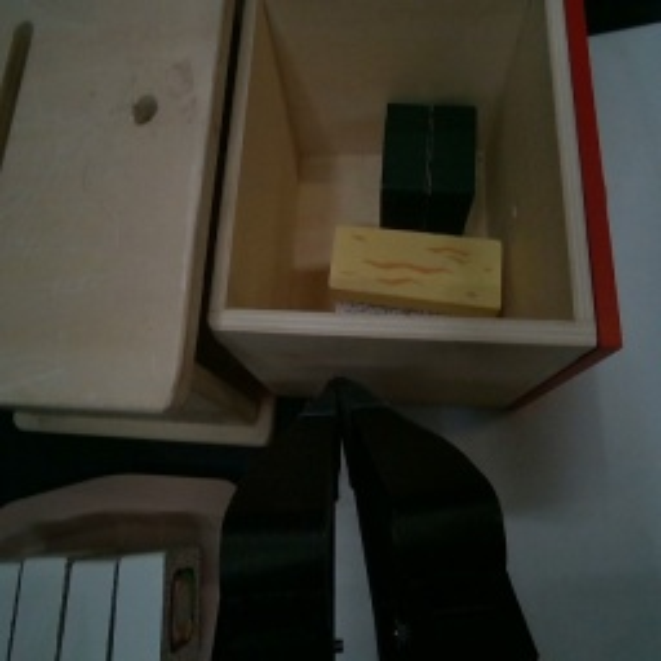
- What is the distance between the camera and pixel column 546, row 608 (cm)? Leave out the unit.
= 18.2
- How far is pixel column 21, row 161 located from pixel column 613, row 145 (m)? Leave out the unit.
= 0.280
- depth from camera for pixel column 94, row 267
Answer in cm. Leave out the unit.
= 12.7
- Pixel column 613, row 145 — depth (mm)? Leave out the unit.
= 224
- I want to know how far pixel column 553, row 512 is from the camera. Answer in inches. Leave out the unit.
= 7.5
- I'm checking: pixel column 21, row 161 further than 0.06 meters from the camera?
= Yes.
